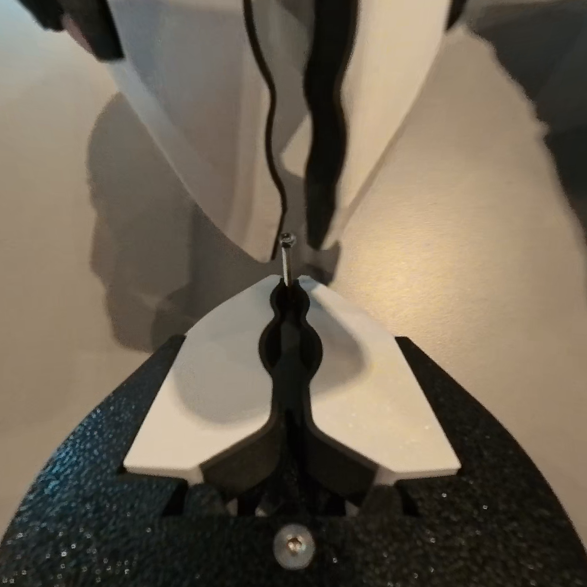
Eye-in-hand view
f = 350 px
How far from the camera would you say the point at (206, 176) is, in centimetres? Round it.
7 cm
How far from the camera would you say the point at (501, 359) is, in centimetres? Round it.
13 cm
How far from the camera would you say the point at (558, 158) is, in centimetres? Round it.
16 cm
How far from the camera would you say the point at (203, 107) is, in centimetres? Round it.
6 cm
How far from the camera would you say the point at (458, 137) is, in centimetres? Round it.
17 cm
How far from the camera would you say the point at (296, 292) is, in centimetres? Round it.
12 cm
